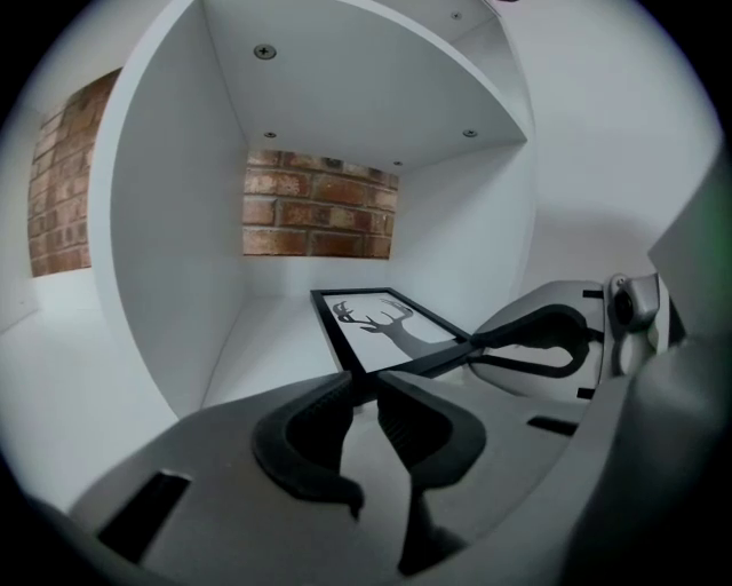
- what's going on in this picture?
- a wrist camera view shows two grippers by a white shelf unit, with a black-framed deer picture lying in it and brick visible through openings at the back.
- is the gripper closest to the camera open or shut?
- slightly open
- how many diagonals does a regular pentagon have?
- a regular pentagon has five diagonals.
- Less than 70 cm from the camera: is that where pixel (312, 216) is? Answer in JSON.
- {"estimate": true}
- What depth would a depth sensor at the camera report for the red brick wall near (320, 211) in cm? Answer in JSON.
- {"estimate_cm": 32.6}
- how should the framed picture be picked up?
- grip it gently by the edge of its frame and avoid pressing on the front.
